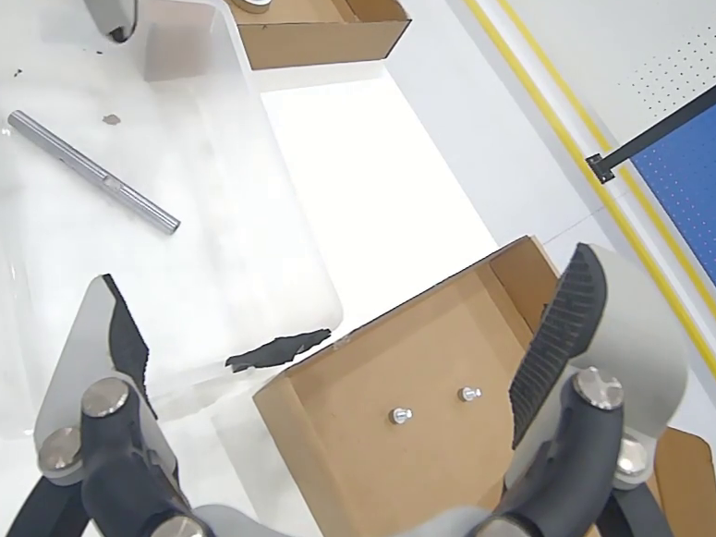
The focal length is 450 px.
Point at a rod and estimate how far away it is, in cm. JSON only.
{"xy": [93, 169], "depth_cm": 34.6}
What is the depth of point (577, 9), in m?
1.767
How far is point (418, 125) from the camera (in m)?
0.568
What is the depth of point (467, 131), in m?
1.606
